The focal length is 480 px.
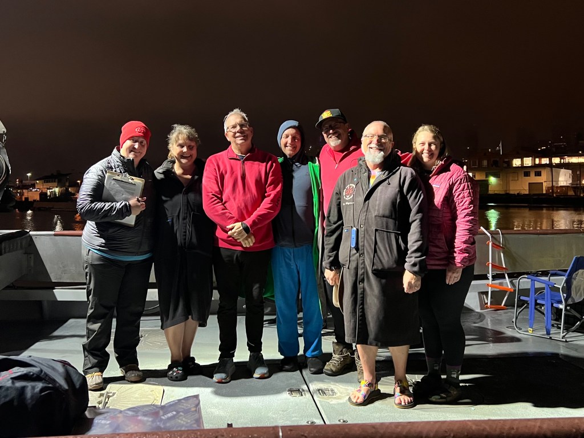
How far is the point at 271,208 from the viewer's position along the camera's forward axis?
3186mm

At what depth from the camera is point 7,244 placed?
450 centimetres

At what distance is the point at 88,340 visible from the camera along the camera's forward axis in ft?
10.2

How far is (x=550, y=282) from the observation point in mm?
4152

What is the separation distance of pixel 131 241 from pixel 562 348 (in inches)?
133

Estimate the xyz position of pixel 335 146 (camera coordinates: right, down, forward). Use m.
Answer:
(0.31, -0.51, 3.39)

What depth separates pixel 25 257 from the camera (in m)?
4.96

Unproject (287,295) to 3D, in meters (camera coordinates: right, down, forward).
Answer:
(-0.03, 0.54, 3.39)

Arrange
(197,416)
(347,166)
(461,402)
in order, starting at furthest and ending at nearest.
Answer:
1. (347,166)
2. (461,402)
3. (197,416)

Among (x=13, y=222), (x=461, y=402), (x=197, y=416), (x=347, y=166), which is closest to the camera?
(x=197, y=416)

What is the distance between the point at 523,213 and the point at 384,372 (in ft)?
217

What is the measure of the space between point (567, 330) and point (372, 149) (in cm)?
279

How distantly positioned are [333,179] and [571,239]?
3.63 m

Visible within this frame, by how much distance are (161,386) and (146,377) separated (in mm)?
224

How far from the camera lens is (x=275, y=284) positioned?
3.40 meters

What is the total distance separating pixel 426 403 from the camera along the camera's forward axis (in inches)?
110

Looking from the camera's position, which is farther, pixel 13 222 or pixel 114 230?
pixel 13 222

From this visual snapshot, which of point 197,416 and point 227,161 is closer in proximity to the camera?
point 197,416

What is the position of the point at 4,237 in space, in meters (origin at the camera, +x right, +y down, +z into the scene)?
(-2.72, 0.18, 4.55)

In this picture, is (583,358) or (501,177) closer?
(583,358)

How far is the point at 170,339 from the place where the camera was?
3240 millimetres

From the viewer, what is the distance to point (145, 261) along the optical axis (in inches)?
128

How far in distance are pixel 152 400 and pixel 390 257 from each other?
1.64 m
